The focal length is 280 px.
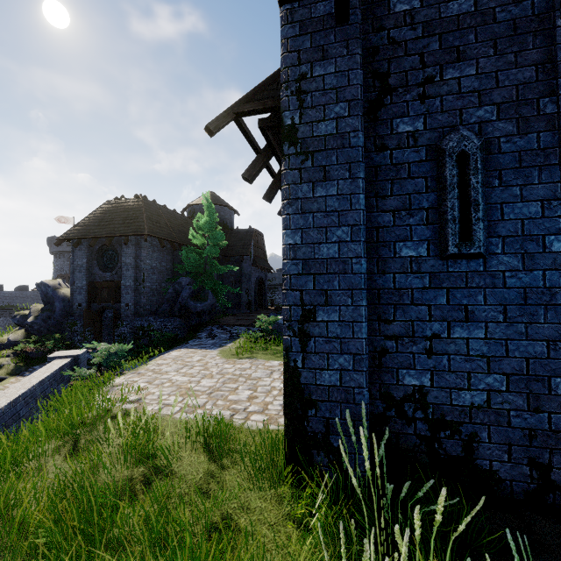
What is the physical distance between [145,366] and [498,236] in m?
9.26

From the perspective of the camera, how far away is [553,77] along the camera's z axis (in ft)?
9.96

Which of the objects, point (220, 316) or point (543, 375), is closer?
point (543, 375)

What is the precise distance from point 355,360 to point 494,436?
1.68m

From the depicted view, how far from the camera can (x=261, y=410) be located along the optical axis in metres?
5.37

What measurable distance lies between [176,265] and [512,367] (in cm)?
1913

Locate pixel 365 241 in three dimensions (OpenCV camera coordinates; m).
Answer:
(1.05, -0.48, 3.44)

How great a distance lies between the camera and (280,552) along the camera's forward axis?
2.46 meters

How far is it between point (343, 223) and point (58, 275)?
63.2 meters

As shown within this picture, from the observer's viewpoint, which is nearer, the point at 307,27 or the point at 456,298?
the point at 456,298

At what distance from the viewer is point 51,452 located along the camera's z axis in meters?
4.12

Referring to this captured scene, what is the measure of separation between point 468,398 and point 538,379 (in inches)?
28.0

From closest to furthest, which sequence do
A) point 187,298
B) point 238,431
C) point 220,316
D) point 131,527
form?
point 131,527, point 238,431, point 187,298, point 220,316

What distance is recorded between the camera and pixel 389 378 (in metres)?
3.32

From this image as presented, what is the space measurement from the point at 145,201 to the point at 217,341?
13104mm

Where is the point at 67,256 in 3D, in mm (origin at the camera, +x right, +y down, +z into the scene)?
(-40401, -4563, 53094)

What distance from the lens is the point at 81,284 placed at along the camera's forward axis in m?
19.0

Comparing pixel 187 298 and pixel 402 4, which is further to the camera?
pixel 187 298

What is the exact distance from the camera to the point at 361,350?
321 centimetres

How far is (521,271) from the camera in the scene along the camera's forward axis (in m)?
3.05

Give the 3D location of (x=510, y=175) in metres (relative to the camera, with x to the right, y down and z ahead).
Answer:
(2.54, -1.16, 3.10)

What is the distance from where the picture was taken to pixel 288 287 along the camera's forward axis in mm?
3426

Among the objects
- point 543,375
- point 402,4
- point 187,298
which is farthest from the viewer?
point 187,298
